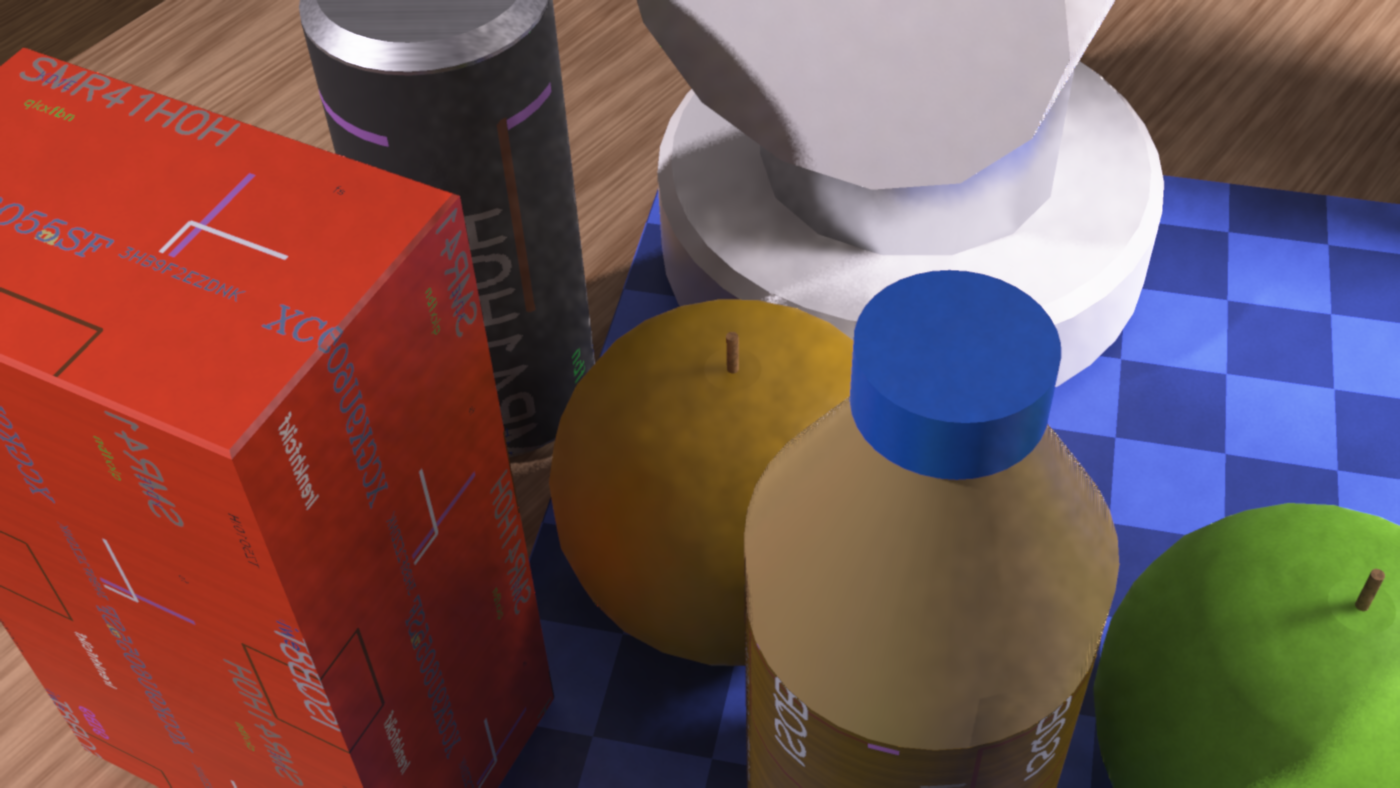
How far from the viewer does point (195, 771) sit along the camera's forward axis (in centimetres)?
34.3

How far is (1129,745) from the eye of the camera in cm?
31.5

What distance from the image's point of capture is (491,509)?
0.310 meters

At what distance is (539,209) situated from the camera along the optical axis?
0.367 metres

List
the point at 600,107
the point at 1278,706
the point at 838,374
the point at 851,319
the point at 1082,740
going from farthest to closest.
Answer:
the point at 600,107 > the point at 851,319 > the point at 1082,740 > the point at 838,374 > the point at 1278,706

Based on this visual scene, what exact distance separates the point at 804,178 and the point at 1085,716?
15.1 centimetres

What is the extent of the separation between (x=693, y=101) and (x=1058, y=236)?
112mm

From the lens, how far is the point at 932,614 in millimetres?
247

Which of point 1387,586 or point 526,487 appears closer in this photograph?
point 1387,586

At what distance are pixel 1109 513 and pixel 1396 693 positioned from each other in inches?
2.64

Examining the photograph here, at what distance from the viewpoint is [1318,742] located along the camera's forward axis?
28.9cm

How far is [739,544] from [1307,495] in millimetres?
167

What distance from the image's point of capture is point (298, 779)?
314 mm

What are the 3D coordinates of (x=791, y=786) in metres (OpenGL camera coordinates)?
(0.017, -0.072, -0.296)

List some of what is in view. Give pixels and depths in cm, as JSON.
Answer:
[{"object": "bottle", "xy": [927, 559], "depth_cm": 24.4}]

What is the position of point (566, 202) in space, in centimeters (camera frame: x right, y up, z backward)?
(-3.1, 4.5, -37.8)

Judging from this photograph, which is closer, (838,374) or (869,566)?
(869,566)

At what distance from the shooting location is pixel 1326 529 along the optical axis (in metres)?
0.315
